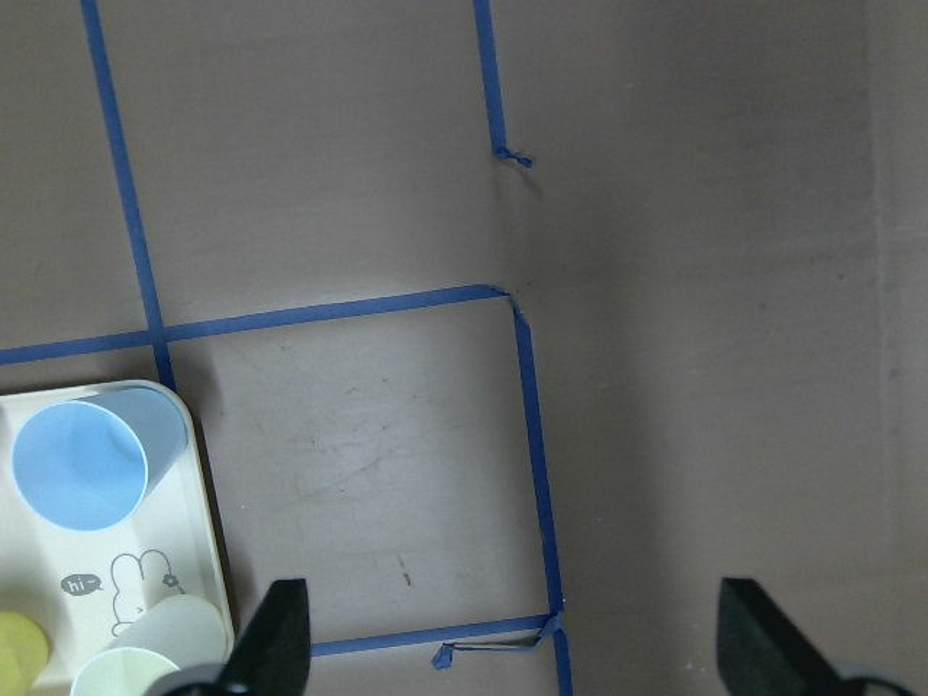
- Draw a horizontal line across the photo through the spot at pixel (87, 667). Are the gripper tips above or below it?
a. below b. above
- b
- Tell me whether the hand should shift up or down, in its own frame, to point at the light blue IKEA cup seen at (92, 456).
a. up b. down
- b
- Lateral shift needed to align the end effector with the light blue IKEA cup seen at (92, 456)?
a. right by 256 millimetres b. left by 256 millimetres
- b
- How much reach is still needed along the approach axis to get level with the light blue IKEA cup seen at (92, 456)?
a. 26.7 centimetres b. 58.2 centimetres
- a
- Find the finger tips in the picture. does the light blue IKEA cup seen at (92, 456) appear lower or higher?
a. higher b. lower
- a
